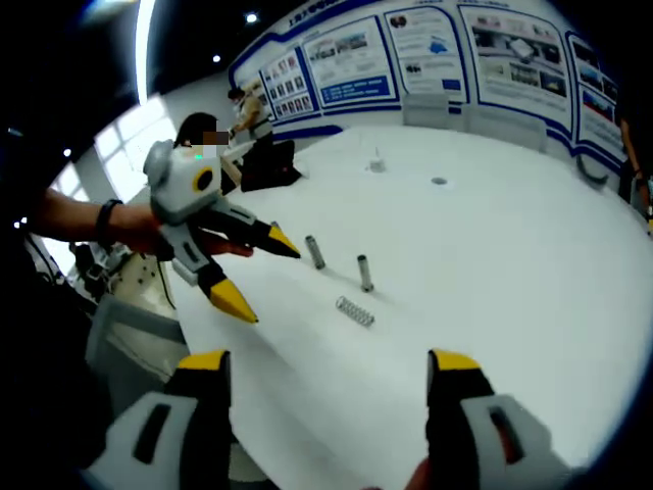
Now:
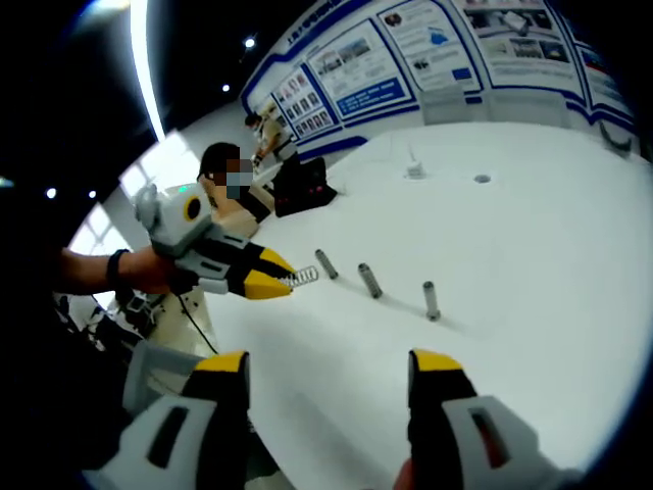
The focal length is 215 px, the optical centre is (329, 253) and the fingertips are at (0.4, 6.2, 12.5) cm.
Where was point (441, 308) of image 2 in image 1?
[374, 282]
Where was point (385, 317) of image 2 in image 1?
[327, 288]
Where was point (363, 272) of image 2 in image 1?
[309, 243]
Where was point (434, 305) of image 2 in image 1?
[367, 278]
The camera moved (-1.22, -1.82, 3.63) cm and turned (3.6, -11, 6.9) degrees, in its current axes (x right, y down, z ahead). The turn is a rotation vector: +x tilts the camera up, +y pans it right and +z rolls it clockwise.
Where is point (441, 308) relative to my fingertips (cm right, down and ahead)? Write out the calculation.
Match in image 1: (374, 282)
Lens distortion: too large to triangulate
Depth by eye ≈ 22.2 cm
Right of the camera ≈ 13.1 cm
Down from the camera ≈ 6.5 cm
Offset = (right, down, depth) − fingertips = (13.1, 6.5, 22.2) − (0.4, 6.2, 12.5) = (12.7, 0.3, 9.7) cm
Would closing now pinch that exact spot? no
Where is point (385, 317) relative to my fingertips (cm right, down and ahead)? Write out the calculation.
Match in image 1: (327, 288)
Lens distortion: too large to triangulate
Depth by eye ≈ 25.2 cm
Right of the camera ≈ 6.9 cm
Down from the camera ≈ 8.1 cm
Offset = (right, down, depth) − fingertips = (6.9, 8.1, 25.2) − (0.4, 6.2, 12.5) = (6.5, 1.9, 12.7) cm
Would closing now pinch that exact spot? no
